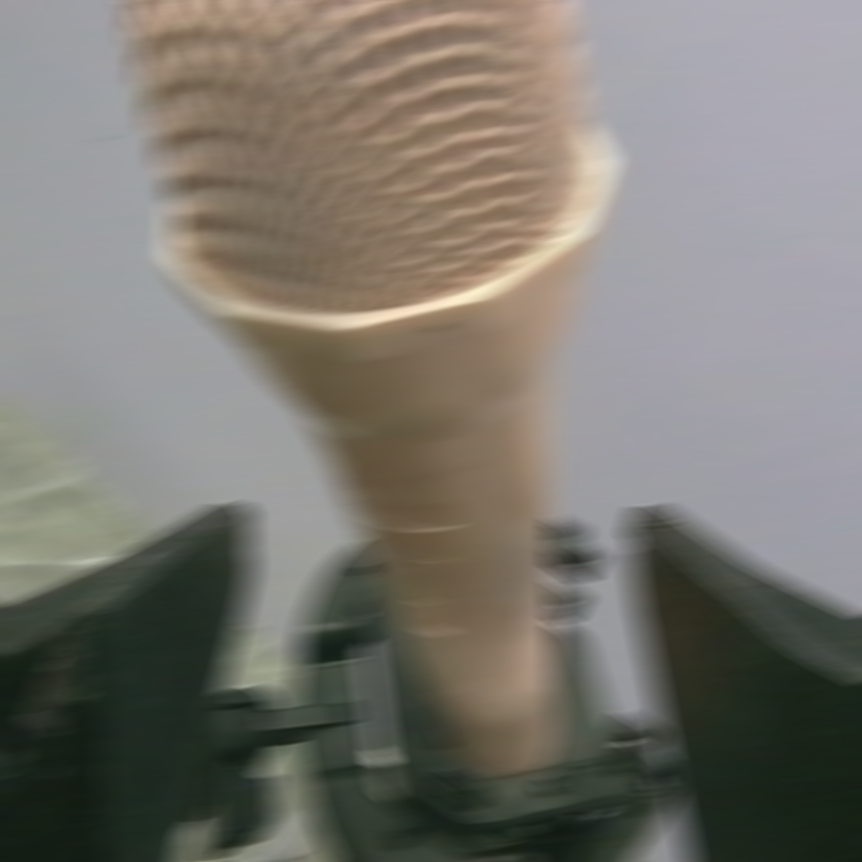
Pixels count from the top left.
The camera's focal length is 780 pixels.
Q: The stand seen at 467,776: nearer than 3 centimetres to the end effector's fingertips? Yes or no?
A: No
